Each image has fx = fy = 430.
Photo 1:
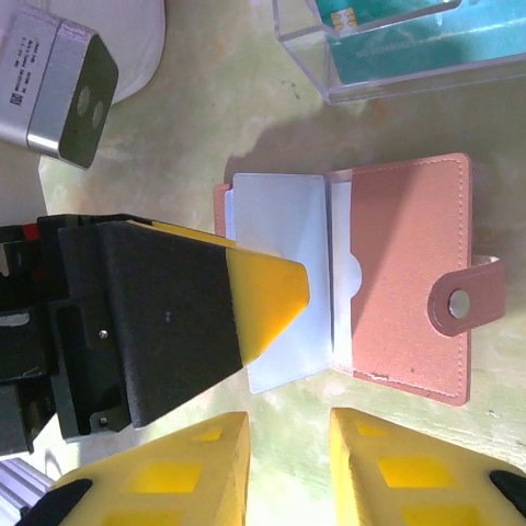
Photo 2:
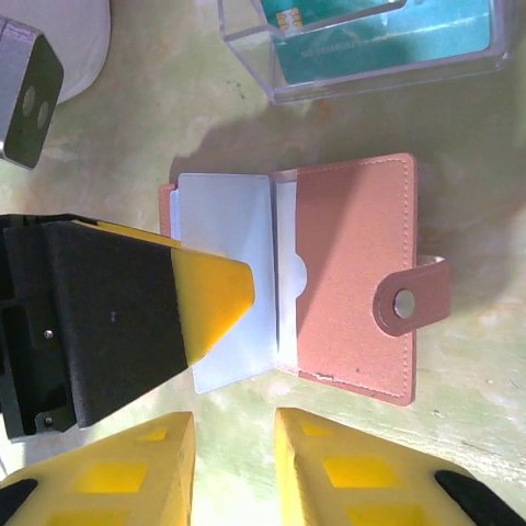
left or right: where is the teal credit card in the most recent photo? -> right
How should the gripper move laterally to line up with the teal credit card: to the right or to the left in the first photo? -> right
